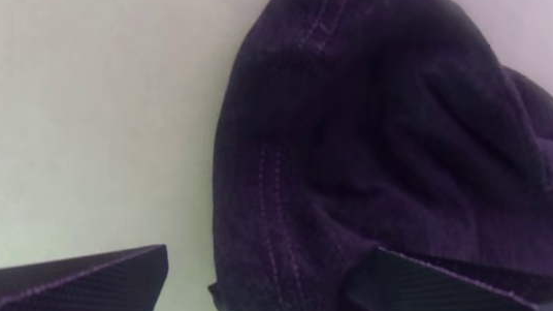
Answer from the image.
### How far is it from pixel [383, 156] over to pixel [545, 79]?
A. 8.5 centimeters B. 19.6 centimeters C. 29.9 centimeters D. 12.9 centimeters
D

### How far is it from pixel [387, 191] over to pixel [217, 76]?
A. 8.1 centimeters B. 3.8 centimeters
A

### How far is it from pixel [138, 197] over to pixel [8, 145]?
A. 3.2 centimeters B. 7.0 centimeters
B

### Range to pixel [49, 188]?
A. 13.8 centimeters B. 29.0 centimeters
A

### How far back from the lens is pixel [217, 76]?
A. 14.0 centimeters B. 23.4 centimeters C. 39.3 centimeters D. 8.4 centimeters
A

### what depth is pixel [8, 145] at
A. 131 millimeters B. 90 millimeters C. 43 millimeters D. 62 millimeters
A

